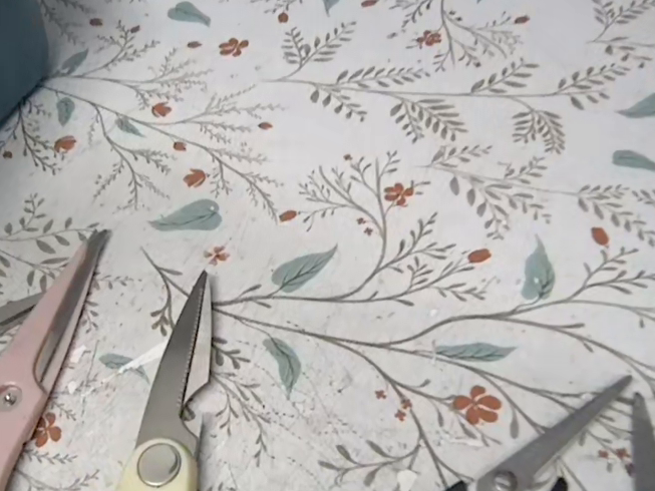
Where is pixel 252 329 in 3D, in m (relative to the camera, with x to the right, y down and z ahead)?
(-0.032, 0.033, 0.274)

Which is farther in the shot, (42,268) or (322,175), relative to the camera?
(322,175)

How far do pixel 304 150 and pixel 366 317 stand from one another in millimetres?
100

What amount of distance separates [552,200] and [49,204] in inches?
9.16

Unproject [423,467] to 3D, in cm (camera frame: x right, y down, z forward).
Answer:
(3.3, 7.3, 23.4)

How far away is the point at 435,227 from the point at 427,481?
0.372 ft

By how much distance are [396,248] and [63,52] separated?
0.238m

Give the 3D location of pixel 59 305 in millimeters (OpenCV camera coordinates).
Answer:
(-113, 24, 273)

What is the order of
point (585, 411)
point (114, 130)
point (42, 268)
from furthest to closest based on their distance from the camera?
1. point (114, 130)
2. point (42, 268)
3. point (585, 411)

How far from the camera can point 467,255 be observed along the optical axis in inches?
11.69

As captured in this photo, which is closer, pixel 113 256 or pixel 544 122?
pixel 113 256

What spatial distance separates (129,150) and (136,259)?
0.230 ft

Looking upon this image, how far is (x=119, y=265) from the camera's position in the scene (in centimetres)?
29.7

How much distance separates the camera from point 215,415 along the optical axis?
0.248 m

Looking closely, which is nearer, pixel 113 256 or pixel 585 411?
pixel 585 411

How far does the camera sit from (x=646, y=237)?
30.0cm

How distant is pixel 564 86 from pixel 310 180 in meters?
0.137

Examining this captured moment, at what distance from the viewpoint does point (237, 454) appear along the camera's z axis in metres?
0.237

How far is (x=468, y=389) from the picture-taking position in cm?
25.4

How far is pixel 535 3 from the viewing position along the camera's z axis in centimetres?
41.4

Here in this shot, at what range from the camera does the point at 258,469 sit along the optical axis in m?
0.233

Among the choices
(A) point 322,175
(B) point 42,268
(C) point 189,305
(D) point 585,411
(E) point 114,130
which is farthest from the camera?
(E) point 114,130

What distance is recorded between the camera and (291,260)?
0.974ft
